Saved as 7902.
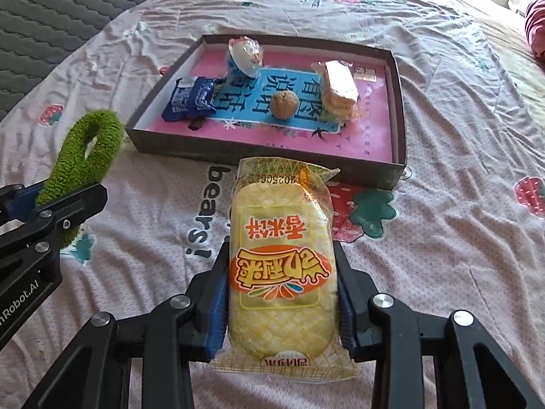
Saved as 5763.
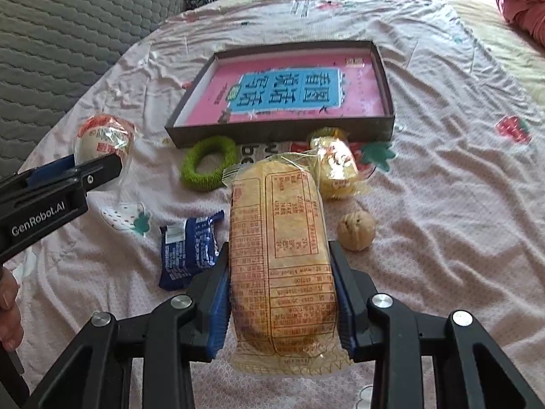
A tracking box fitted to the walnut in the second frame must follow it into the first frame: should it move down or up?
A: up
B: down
A
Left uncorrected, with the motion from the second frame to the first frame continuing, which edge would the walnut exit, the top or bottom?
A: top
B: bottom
A
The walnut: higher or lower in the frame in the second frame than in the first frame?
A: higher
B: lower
B
